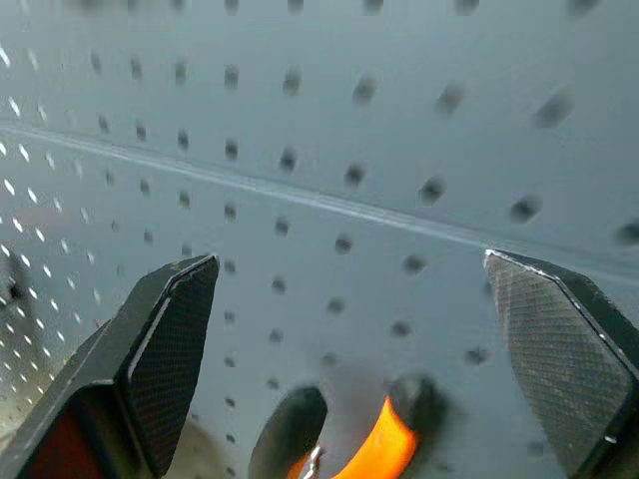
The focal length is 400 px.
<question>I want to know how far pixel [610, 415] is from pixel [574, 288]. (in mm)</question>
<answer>22</answer>
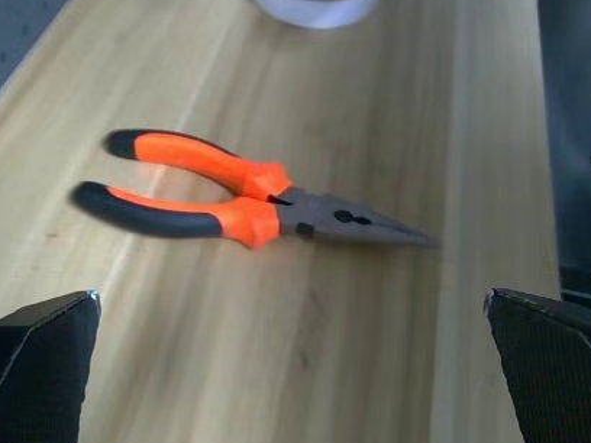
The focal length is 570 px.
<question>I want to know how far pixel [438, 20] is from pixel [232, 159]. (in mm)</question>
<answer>188</answer>
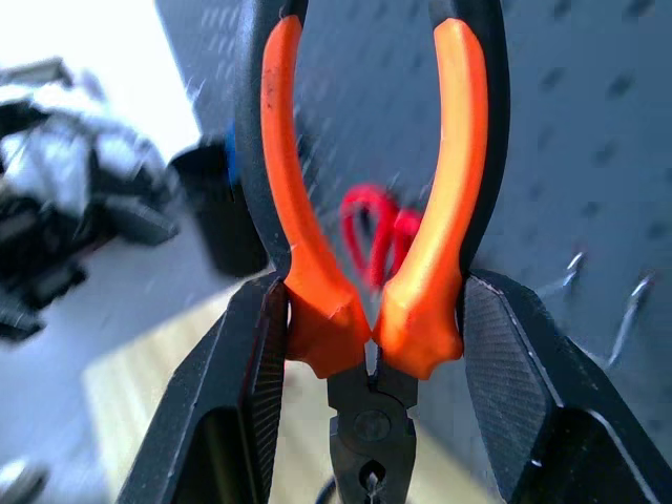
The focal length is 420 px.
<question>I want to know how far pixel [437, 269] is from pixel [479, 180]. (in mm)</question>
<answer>20</answer>
